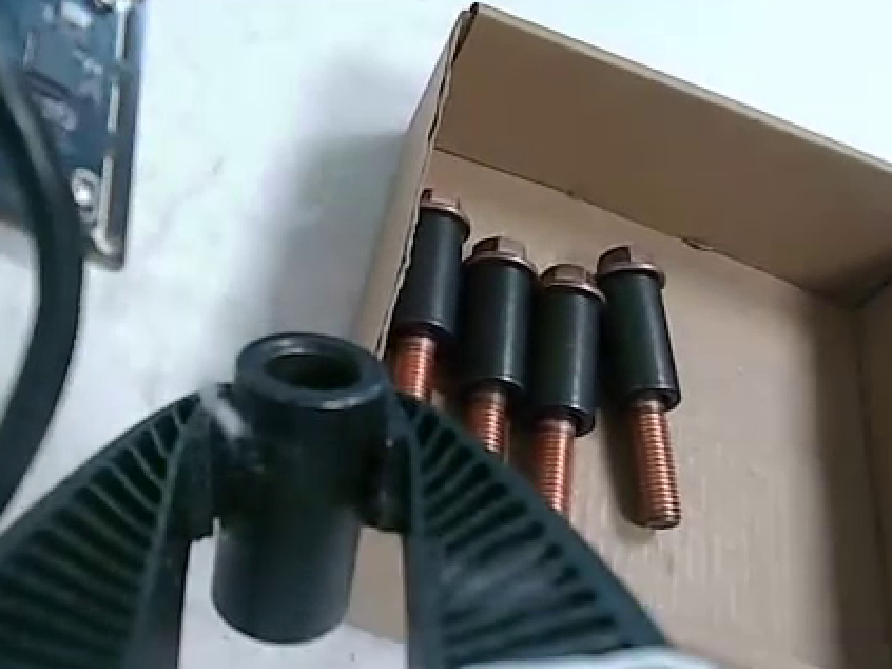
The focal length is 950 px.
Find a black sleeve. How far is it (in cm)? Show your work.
Pixel: (296, 513)
Endpoints: (305, 640), (311, 334)
Size in the image = √((311 - 305)² + (640 - 334)²) = 306 px
Real size ≈ 4.3 cm
Distance from the camera = focal length · real size / size in the image = 950 · 4.3 / 306 = 13.3 cm
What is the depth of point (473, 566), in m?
0.095
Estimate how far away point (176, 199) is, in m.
0.249
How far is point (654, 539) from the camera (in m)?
0.228
